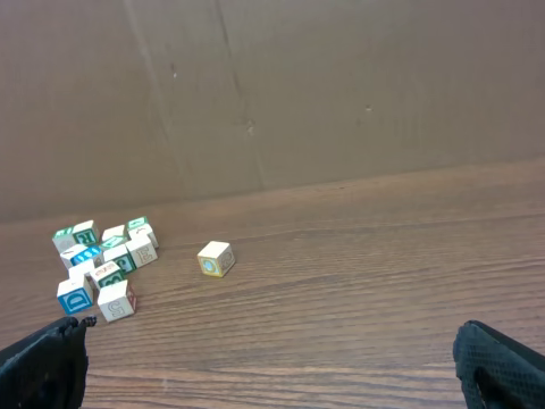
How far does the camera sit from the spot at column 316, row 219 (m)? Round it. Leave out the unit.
0.52
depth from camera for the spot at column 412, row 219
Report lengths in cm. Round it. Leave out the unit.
47
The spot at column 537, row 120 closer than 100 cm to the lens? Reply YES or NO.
YES
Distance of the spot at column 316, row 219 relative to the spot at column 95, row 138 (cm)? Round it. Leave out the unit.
44
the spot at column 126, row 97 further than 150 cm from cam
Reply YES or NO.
NO
